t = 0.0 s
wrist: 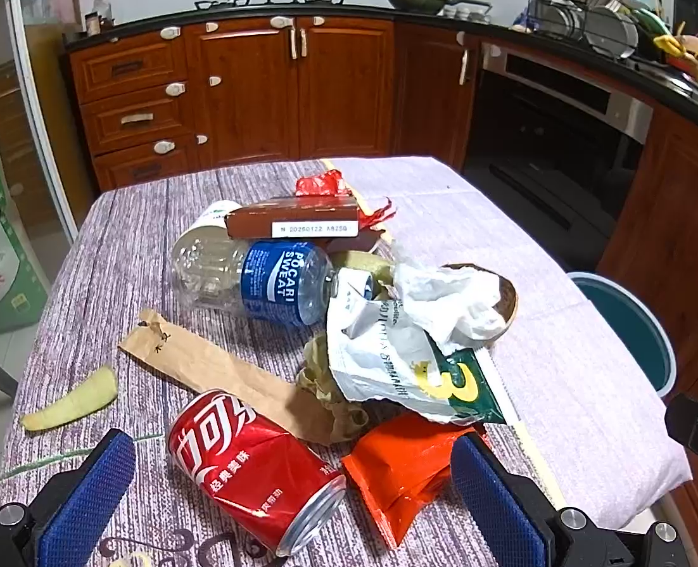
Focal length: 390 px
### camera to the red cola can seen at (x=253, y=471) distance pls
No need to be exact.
The photo places the red cola can seen at (x=253, y=471) at a depth of 171 mm.

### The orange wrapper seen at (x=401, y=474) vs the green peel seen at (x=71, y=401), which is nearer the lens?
Measured from the camera, the closer of the orange wrapper seen at (x=401, y=474) and the green peel seen at (x=71, y=401) is the orange wrapper.

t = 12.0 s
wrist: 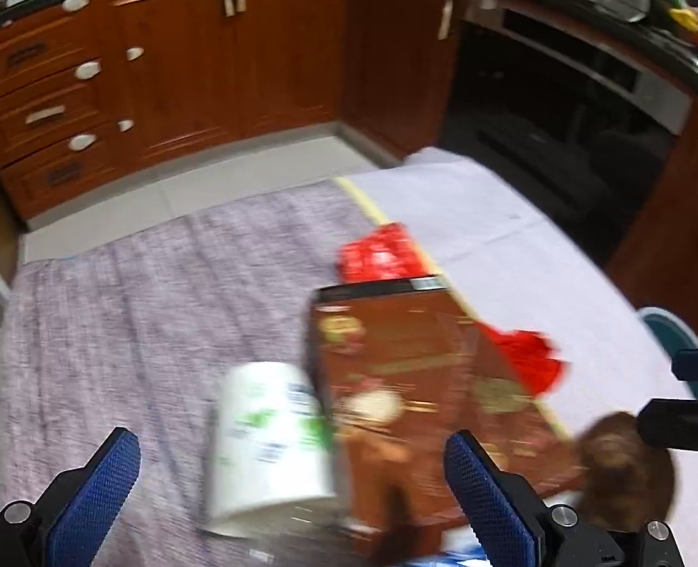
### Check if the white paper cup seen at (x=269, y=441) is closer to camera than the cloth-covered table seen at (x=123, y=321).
Yep.

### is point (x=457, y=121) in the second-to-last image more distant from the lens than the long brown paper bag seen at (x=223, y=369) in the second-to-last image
Yep.

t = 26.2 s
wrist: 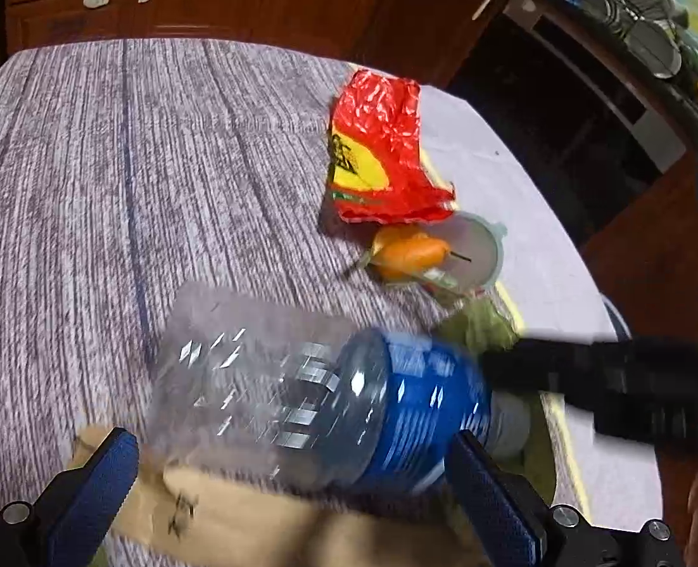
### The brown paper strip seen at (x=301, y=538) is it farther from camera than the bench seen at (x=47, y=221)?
Nope.

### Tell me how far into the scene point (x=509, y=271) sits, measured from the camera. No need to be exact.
By my estimate, point (x=509, y=271) is 304 mm from the camera.

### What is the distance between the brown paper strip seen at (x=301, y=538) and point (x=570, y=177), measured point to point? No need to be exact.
Measured in 3D, the distance from the brown paper strip seen at (x=301, y=538) to point (x=570, y=177) is 912 mm.

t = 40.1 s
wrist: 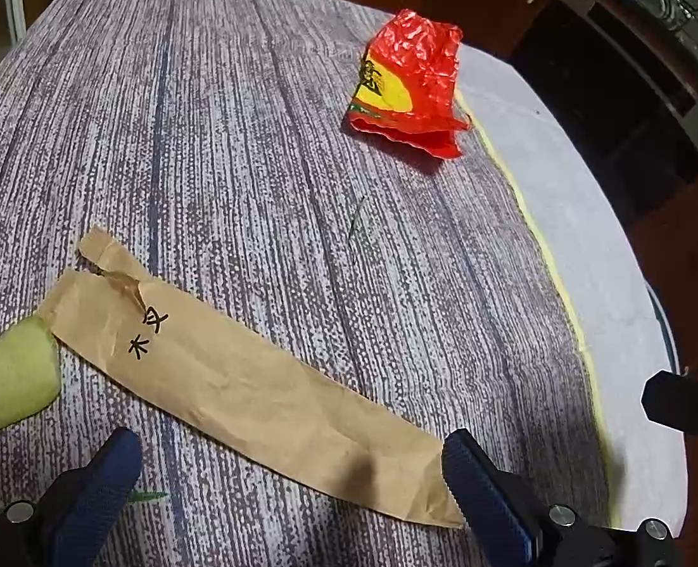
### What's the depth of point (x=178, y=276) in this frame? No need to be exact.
The estimated depth of point (x=178, y=276) from the camera is 144 mm.

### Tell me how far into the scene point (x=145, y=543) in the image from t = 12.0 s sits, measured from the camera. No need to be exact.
The z-distance from the camera to point (x=145, y=543) in the image from t = 12.0 s is 161 mm.

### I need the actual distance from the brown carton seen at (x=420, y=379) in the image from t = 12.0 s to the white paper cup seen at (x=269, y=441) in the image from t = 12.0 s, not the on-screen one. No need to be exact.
Measured point to point, the brown carton seen at (x=420, y=379) in the image from t = 12.0 s and the white paper cup seen at (x=269, y=441) in the image from t = 12.0 s are 81 mm apart.

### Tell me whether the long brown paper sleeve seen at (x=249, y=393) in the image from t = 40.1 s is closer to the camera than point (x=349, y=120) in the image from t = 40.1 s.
Yep.

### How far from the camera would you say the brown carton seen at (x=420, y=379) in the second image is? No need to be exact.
Measured from the camera, the brown carton seen at (x=420, y=379) in the second image is 191 mm away.

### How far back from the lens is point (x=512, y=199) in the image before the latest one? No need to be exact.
Point (x=512, y=199) in the image before the latest one lies at roughly 383 mm from the camera.

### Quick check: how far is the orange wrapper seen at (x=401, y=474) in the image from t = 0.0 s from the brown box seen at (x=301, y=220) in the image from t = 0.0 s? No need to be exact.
Taking depth into account, the orange wrapper seen at (x=401, y=474) in the image from t = 0.0 s and the brown box seen at (x=301, y=220) in the image from t = 0.0 s are 184 mm apart.

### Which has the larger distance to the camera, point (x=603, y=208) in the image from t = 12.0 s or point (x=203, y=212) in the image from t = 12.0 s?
Given point (x=603, y=208) in the image from t = 12.0 s and point (x=203, y=212) in the image from t = 12.0 s, the farther one from the lens is point (x=603, y=208) in the image from t = 12.0 s.

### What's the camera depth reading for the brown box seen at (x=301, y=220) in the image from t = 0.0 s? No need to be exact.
The estimated depth of the brown box seen at (x=301, y=220) in the image from t = 0.0 s from the camera is 280 mm.

